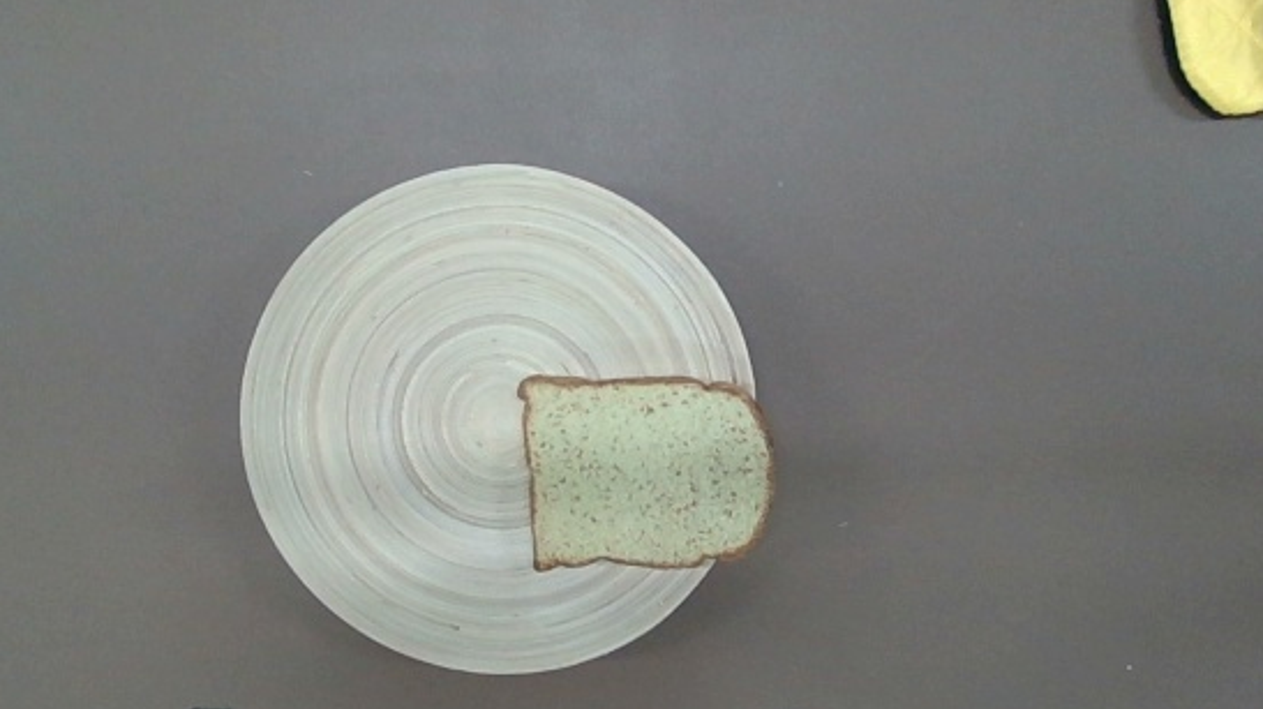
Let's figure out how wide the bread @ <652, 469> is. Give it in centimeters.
Somewhere near 13.9 centimeters.
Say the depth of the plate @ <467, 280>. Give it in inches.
The camera is 20.8 inches from the plate @ <467, 280>.
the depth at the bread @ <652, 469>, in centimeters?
Looks like 51.4 centimeters.
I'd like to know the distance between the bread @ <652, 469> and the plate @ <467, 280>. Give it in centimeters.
About 15.4 centimeters, straight-line.
